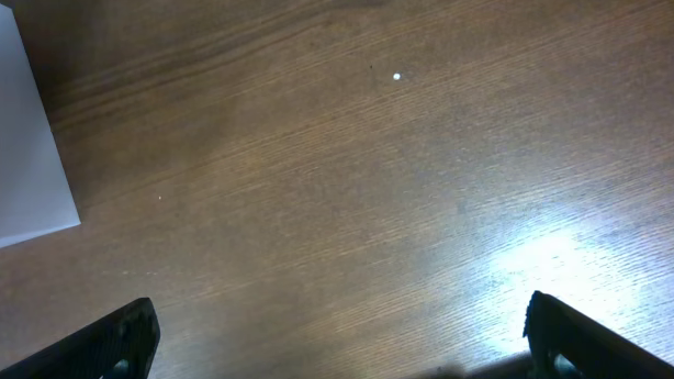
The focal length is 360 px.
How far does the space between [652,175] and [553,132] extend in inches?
3.42

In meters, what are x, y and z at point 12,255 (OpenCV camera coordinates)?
(-0.282, 0.057, 0.300)

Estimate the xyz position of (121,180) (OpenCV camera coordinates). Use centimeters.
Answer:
(-18.3, -0.7, 29.6)

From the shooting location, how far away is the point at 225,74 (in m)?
0.29

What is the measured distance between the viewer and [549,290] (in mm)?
297

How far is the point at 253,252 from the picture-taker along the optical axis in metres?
0.30

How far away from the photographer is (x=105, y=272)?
0.30 metres

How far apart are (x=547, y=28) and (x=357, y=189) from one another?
200 millimetres

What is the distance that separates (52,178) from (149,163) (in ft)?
0.25

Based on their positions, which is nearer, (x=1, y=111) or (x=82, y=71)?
(x=1, y=111)

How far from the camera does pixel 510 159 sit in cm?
29.3

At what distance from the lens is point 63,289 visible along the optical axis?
0.988 feet

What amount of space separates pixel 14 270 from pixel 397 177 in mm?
340

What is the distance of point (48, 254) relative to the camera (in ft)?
0.98

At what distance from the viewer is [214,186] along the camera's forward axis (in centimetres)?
29.6

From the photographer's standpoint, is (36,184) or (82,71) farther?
(82,71)

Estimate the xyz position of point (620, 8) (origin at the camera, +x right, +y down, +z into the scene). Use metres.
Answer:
(0.226, -0.144, 0.287)

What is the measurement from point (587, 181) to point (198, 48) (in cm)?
33.8

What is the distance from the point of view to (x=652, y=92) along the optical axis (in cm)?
28.9

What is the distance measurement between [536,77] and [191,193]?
29.9 centimetres
